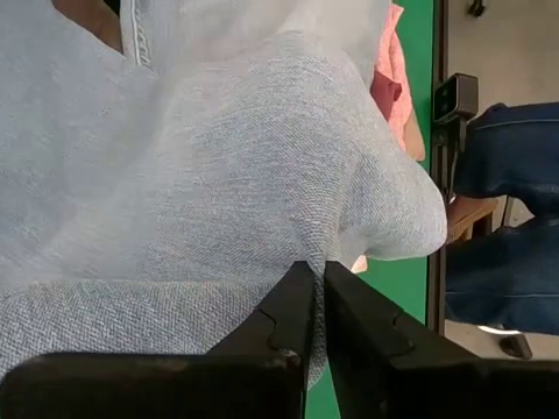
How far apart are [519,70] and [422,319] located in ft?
4.75

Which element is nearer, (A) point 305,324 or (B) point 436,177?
(A) point 305,324

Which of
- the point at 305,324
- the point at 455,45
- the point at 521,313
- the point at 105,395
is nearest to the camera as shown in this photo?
the point at 105,395

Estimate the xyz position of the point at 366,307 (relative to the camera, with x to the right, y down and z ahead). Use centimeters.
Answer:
(1.7, 1.9, 7.5)

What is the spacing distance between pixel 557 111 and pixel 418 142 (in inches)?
15.32

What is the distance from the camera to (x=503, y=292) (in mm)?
615

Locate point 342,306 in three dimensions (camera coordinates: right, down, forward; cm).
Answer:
(1.3, 2.0, 7.9)

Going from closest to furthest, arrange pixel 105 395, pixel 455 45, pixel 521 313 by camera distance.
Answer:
pixel 105 395 → pixel 521 313 → pixel 455 45

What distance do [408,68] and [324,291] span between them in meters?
0.44

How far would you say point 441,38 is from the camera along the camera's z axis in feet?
1.58

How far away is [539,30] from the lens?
1506 mm

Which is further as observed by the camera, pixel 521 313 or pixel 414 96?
pixel 521 313

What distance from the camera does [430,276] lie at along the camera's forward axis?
1.404 feet

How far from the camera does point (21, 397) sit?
36 mm

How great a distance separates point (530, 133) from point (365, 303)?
73.5 cm

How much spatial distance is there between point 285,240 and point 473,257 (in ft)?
2.10

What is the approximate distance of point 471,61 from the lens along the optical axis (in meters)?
1.43

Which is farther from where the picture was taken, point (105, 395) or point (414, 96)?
point (414, 96)

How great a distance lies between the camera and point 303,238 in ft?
0.37

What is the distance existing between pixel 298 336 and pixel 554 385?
0.121 feet

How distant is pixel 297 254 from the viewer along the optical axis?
112 millimetres

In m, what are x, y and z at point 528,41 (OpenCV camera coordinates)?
(0.971, -0.658, 1.490)

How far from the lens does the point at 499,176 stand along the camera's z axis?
2.328 feet
